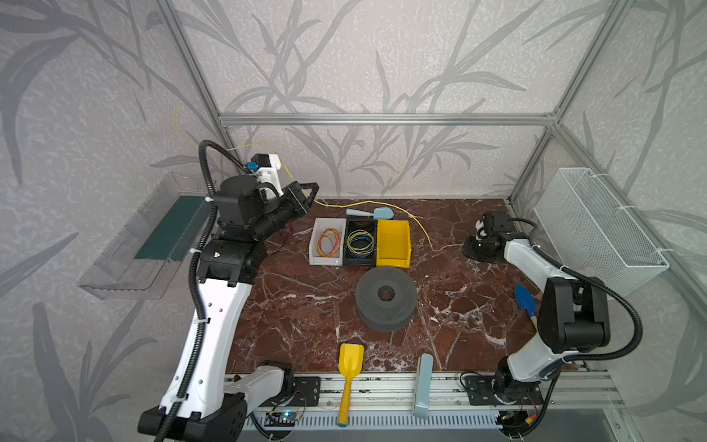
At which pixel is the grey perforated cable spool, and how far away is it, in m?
(402, 306), 0.847 m
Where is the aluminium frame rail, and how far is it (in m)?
(541, 120), 0.967 m
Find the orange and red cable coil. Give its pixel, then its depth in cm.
(328, 244), 101.3 cm
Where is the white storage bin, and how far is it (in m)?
(327, 242), 1.039 m
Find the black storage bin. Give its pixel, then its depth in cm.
(366, 224), 108.1 cm
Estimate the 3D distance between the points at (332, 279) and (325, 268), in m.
0.05
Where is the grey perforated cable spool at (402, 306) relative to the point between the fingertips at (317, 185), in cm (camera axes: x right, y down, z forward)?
22.1, 34.7, 22.6
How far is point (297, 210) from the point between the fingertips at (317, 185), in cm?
10.3
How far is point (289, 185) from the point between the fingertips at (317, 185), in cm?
10.8
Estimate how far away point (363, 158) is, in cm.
112.5
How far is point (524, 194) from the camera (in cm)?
121.2
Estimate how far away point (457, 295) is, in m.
0.94
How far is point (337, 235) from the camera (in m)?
1.01
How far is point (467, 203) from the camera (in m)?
1.23
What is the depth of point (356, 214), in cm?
117.8
